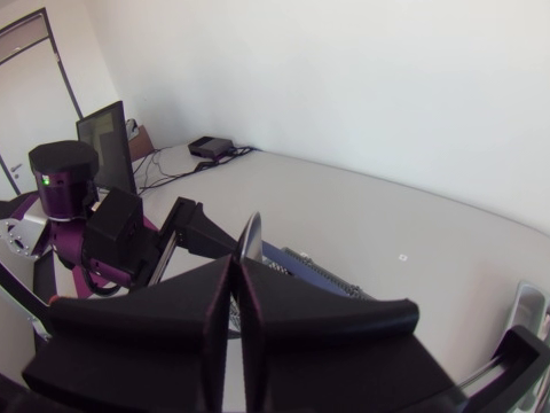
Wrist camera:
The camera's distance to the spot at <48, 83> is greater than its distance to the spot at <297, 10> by 12.0cm.
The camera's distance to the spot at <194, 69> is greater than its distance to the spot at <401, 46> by 30.2cm.
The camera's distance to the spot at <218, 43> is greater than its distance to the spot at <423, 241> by 19.0cm.
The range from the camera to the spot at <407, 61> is 42.9cm.
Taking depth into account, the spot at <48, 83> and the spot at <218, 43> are 67.9cm apart.
